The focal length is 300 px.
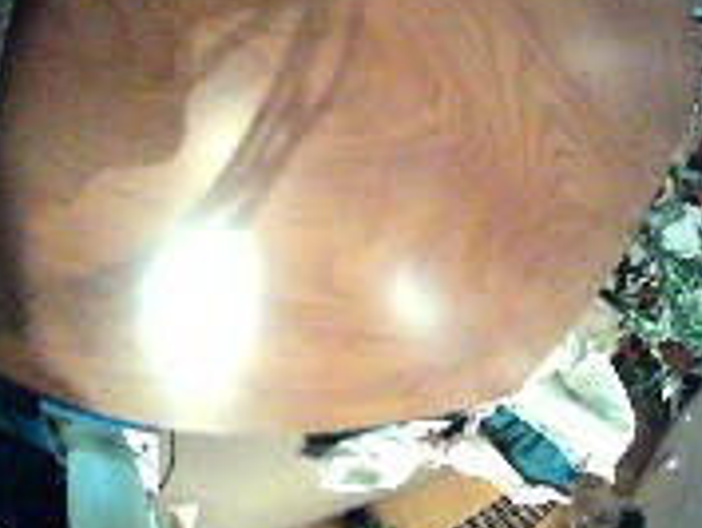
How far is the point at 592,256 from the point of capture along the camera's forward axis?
0.265m

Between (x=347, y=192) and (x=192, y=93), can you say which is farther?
(x=347, y=192)

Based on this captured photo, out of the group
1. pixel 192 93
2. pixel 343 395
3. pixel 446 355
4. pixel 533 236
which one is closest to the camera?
pixel 192 93

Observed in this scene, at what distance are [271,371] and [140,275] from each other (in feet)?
0.305

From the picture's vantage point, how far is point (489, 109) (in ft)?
0.405

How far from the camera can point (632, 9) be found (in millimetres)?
105

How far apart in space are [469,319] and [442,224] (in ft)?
0.343

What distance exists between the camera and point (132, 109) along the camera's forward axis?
81mm

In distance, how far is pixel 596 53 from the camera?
0.120 metres

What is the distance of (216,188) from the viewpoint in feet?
0.352

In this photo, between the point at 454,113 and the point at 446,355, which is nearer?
the point at 454,113

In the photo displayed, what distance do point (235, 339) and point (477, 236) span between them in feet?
0.491

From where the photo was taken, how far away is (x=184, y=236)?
114mm

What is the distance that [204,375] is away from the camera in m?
0.162

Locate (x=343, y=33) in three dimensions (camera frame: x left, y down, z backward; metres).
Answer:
(0.005, -0.081, -0.087)

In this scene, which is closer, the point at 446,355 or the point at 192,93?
the point at 192,93

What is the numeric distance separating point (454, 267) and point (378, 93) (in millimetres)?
117

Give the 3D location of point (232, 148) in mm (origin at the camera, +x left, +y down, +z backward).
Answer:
(45, -40, -101)

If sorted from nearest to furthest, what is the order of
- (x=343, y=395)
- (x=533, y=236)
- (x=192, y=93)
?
(x=192, y=93), (x=533, y=236), (x=343, y=395)

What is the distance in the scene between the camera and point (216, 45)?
7.8 centimetres

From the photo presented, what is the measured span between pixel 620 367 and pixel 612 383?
6.136 metres

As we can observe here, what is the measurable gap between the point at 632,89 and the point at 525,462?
3.128ft

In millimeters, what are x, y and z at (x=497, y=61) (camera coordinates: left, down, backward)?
(-69, -95, -109)
